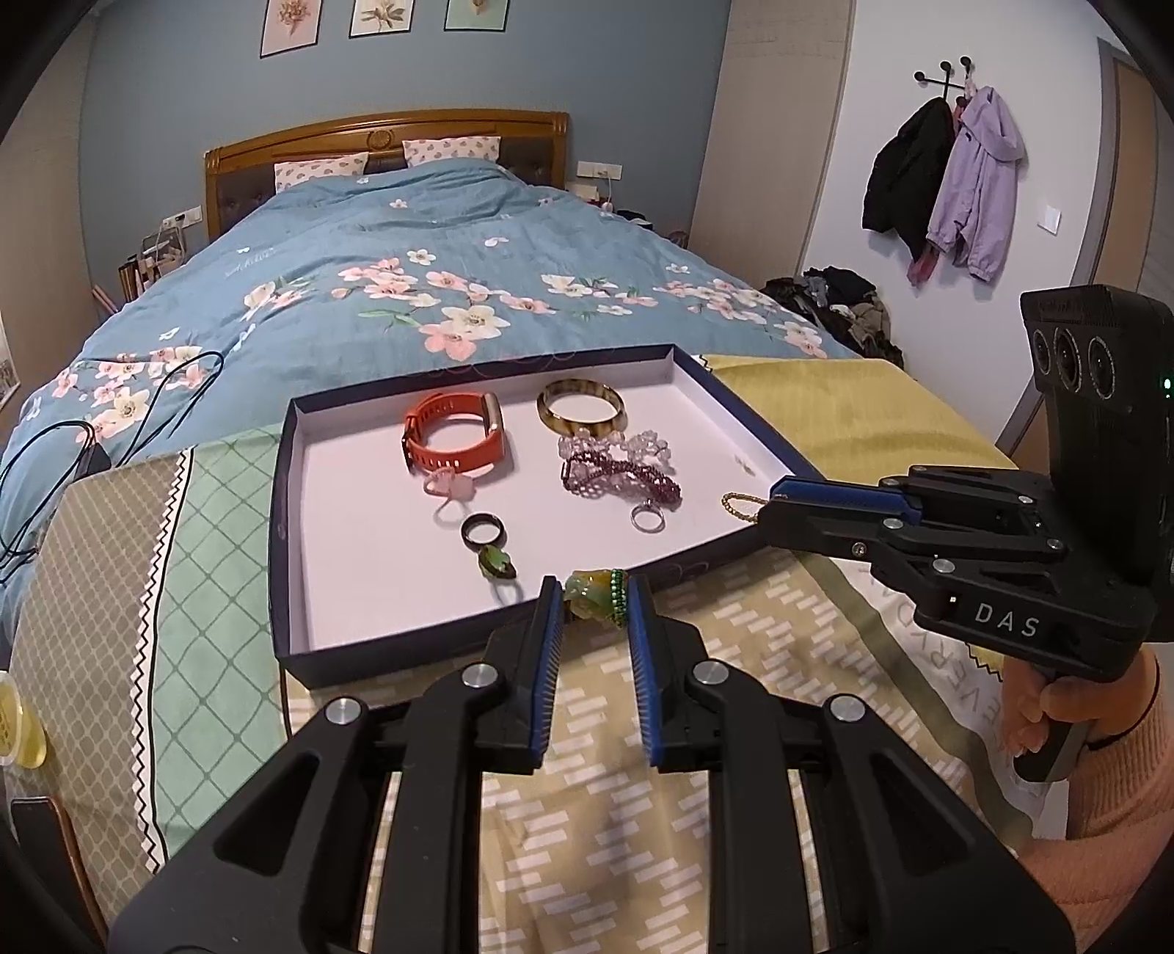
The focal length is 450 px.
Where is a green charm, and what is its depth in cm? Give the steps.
Position in the image: (590, 588)
Opposite edges: (595, 620), (596, 570)
Apparent size = √((596 - 595)² + (620 - 570)²) = 50 px
True size ≈ 1.4 cm
Depth = focal length × true size / apparent size = 450 × 1.4 / 50 = 12.6 cm
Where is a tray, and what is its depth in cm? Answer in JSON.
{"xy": [282, 529], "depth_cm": 18.0}
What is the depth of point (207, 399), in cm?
37.5
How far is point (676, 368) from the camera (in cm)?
36.6
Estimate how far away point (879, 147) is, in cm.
118.4
